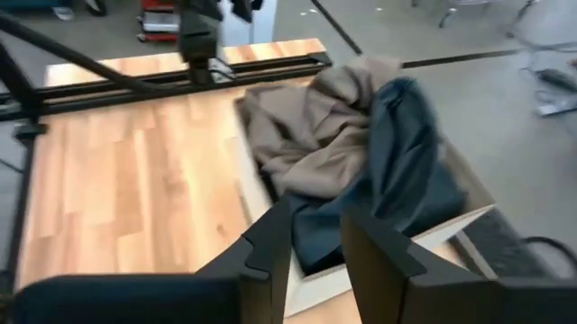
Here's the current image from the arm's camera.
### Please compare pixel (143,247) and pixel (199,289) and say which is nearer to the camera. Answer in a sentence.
Pixel (199,289) is nearer the lens.

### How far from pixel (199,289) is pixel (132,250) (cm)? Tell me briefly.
Straight line: 54.6 cm.

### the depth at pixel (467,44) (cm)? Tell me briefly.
Roughly 256.1 cm from the viewpoint.

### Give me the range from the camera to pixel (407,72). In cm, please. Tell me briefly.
Somewhere near 222.6 cm.

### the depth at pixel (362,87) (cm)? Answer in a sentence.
That's 38.3 cm.

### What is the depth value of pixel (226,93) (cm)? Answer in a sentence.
That's 76.5 cm.

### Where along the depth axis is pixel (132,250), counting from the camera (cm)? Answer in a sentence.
It's roughly 49.5 cm from the lens.

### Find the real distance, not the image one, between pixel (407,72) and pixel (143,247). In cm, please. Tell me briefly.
Around 224.2 cm.

